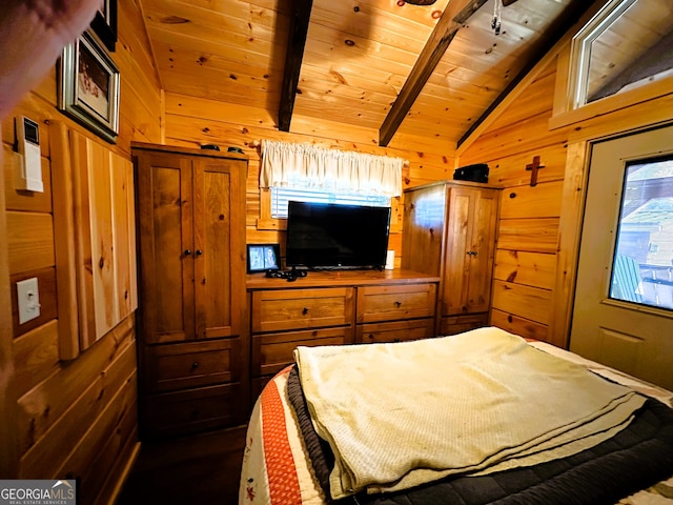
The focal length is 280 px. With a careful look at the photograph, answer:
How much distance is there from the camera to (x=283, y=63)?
2.07 metres

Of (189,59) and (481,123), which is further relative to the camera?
(481,123)

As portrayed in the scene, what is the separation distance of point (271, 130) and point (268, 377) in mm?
2008

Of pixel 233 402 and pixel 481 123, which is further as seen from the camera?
pixel 481 123

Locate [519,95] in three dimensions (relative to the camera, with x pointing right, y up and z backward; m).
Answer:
(1.56, 1.34, -2.34)

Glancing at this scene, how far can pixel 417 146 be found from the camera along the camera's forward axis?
288 centimetres

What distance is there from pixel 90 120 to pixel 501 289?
2969 millimetres

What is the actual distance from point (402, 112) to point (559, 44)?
1.18 metres

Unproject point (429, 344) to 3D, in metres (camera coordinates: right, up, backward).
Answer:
(0.46, -0.46, -1.36)

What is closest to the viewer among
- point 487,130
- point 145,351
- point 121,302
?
point 121,302

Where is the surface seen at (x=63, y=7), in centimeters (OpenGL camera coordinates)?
(-30, 27, -30)

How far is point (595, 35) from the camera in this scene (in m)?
1.90

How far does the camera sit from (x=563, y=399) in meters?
0.93

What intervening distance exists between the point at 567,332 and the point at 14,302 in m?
2.81

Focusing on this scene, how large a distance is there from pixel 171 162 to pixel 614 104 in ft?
8.84

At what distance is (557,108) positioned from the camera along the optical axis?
203cm

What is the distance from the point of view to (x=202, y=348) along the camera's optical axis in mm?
1740

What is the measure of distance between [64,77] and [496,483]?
1.73 metres

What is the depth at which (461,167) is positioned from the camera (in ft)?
9.14

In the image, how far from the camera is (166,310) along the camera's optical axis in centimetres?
165

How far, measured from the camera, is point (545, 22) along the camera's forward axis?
1970mm

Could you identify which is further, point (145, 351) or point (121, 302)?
point (145, 351)

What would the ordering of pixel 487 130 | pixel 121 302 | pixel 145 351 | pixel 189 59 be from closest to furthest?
pixel 121 302
pixel 145 351
pixel 189 59
pixel 487 130
